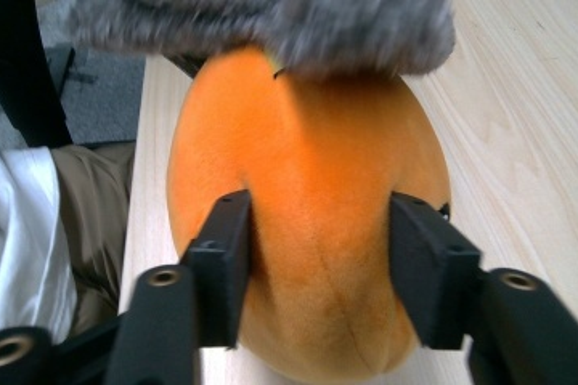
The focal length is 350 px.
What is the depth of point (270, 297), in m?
0.091
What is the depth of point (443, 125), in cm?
24.6
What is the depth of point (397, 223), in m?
0.088
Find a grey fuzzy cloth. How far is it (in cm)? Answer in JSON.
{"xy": [328, 37], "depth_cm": 9.1}
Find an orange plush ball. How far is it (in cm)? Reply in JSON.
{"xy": [325, 143], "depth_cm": 8.9}
